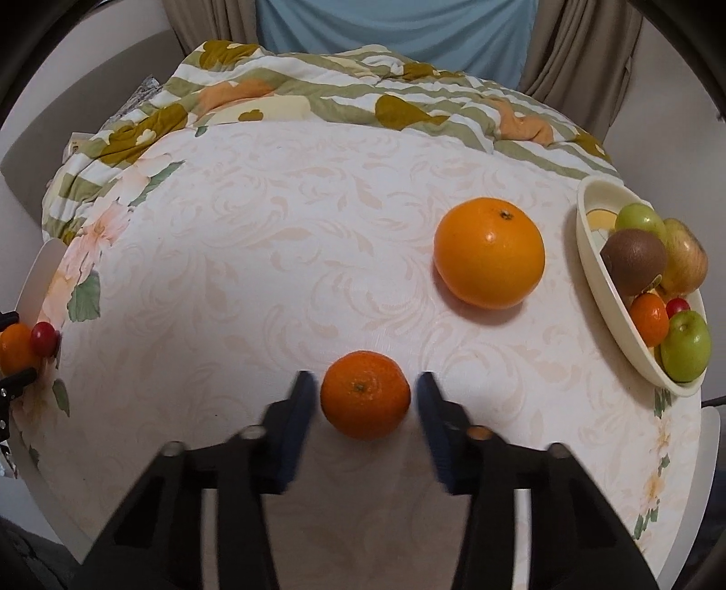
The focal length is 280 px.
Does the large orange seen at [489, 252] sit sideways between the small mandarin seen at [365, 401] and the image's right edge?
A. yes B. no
A

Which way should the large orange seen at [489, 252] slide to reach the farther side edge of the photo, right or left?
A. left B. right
A

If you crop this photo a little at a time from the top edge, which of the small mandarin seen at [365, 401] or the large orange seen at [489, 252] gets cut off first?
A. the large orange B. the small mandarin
A

